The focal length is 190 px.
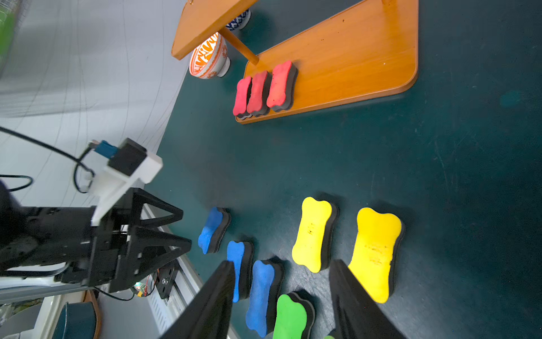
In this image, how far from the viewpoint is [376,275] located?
16.6 cm

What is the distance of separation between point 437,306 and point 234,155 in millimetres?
322

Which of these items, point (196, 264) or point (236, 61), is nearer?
point (196, 264)

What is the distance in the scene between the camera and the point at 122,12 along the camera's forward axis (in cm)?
52.5

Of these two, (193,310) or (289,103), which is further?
(289,103)

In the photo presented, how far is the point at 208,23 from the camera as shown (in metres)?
0.221

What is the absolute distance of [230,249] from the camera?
277mm

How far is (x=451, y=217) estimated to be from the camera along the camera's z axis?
0.525 feet

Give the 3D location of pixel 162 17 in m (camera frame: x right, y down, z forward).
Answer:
(-0.349, -0.432, 0.590)

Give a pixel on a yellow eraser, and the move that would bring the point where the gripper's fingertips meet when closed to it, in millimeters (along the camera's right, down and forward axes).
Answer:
(375,252), offset (86, 21, 77)

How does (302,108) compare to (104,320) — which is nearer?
(302,108)

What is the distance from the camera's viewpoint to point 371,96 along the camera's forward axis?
0.221 meters

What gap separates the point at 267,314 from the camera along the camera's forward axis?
220 mm

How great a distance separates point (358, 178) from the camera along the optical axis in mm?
214

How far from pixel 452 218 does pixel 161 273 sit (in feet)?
1.575

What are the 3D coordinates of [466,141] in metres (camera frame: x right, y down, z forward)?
(0.168, -0.020, 0.166)

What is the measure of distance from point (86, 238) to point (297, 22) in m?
0.434

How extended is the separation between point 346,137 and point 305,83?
0.341ft
